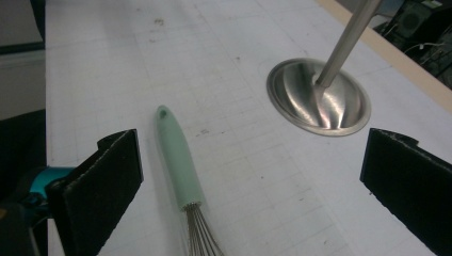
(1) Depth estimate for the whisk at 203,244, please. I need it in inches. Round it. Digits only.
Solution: 8
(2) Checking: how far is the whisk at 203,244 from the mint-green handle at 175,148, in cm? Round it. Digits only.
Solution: 9
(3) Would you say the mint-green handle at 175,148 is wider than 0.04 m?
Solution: no
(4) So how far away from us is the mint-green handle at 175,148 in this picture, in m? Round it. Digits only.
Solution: 0.23
